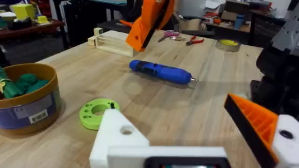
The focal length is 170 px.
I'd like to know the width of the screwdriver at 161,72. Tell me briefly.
Probably around 4.5 cm.
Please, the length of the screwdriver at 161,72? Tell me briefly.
Maybe 22.1 cm.
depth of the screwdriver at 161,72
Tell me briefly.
51.9 cm from the camera.
